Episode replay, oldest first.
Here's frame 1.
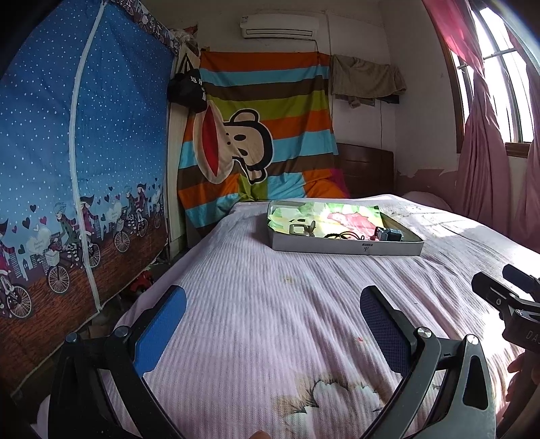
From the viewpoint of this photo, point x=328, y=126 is 164.2 cm away.
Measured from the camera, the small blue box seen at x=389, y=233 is 39.6 cm away.
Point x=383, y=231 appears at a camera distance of 40.5 cm.
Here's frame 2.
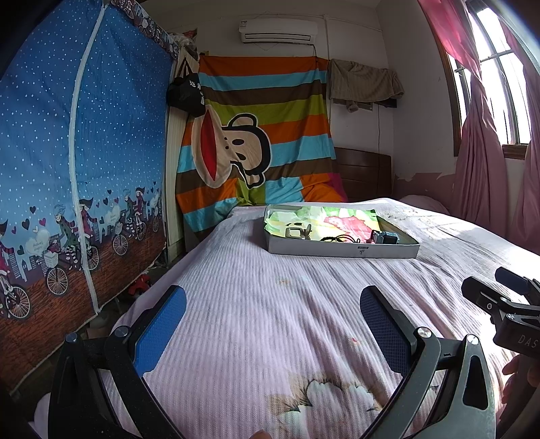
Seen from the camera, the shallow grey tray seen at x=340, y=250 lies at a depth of 37.0 cm.
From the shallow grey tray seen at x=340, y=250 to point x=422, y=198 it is 130.5 cm.
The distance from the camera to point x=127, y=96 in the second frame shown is 61.1 cm.
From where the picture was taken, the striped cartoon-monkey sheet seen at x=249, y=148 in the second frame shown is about 159.6 cm away.
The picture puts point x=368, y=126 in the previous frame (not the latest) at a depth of 169.4 cm.
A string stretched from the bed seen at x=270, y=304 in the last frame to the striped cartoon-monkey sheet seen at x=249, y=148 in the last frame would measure 156.4 cm.
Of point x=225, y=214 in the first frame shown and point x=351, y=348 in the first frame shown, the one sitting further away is point x=225, y=214 in the first frame shown.
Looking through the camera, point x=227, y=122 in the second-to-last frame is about 150.7 cm away.
